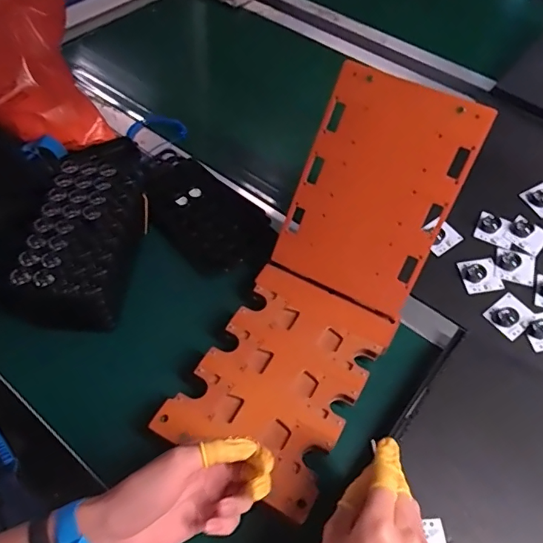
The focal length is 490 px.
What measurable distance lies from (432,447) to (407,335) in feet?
0.434

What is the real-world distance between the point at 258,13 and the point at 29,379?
82.6 cm

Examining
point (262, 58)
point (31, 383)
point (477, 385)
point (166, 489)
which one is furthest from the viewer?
point (262, 58)

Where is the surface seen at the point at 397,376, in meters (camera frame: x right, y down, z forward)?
(0.139, 0.116, 0.534)

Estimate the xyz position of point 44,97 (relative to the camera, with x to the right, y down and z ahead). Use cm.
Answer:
(-30.6, -23.4, 65.5)

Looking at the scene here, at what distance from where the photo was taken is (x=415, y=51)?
931 millimetres

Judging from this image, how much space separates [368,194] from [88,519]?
1.286 feet

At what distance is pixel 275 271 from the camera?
1.883ft

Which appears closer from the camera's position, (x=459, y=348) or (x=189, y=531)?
(x=189, y=531)

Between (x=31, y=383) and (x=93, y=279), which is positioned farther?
(x=31, y=383)

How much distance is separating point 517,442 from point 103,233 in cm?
48.6

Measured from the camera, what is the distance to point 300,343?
0.526m

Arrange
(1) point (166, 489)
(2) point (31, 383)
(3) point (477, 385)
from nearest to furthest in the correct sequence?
(1) point (166, 489) → (3) point (477, 385) → (2) point (31, 383)

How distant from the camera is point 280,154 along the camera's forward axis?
1147 mm

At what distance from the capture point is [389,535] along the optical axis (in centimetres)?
31.8

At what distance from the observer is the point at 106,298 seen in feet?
1.728

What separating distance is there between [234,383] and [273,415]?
5.1cm

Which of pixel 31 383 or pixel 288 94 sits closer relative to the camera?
pixel 31 383

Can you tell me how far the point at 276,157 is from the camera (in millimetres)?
1151

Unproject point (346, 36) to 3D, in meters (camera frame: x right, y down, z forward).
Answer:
(0.152, -0.479, 0.986)

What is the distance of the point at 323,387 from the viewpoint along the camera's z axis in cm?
50.0

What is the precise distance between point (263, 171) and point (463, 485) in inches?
33.94

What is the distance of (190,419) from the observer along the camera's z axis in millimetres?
473
